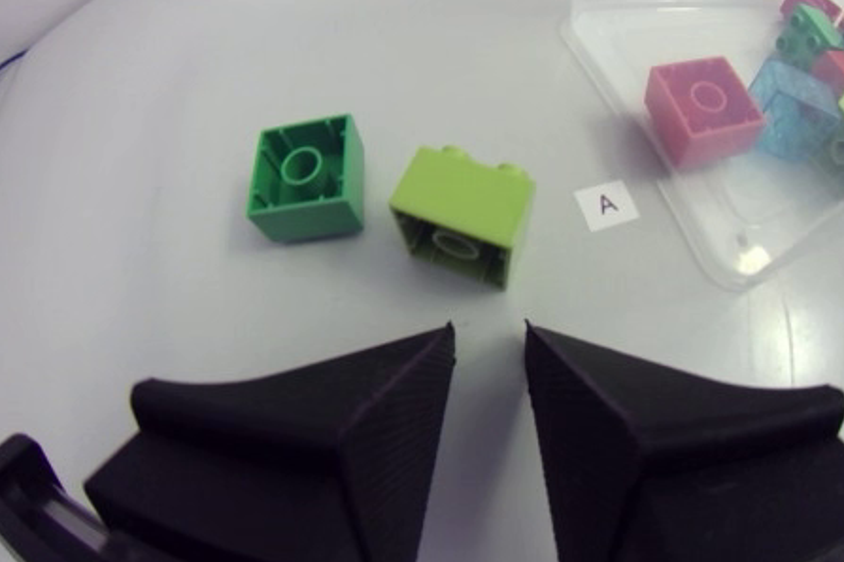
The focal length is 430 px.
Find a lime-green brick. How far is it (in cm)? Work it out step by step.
Location: (461, 198)
Edges: (396, 187), (522, 232)
Apparent size = sqrt((522 - 396)**2 + (232 - 187)**2) = 134 px
Physical size ~ 3.2 cm
Depth = focal length * physical size / apparent size = 430 * 3.2 / 134 = 10.3 cm
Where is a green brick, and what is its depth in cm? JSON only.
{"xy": [306, 181], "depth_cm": 11.6}
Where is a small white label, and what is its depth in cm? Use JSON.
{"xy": [608, 208], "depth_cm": 13.5}
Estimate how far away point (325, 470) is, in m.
0.04
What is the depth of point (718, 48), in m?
0.17
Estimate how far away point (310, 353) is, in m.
0.11
